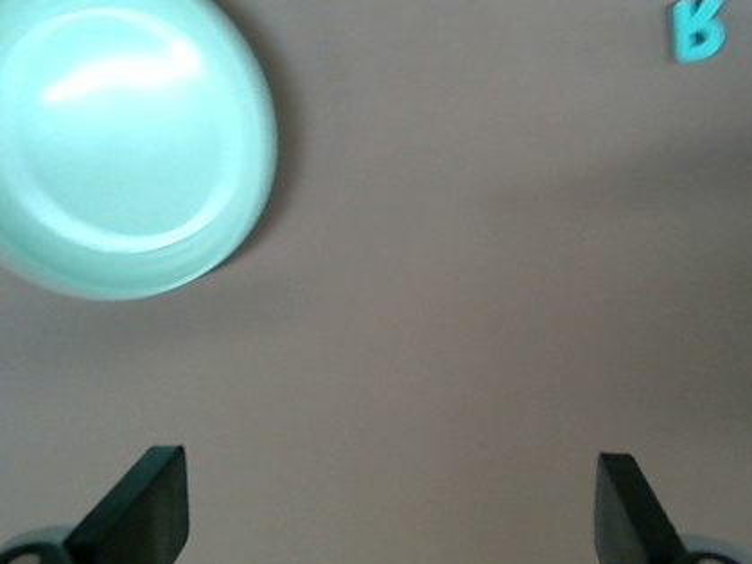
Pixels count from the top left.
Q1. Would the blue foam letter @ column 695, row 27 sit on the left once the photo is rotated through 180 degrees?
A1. Yes.

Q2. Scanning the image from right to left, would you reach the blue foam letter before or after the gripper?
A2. Before.

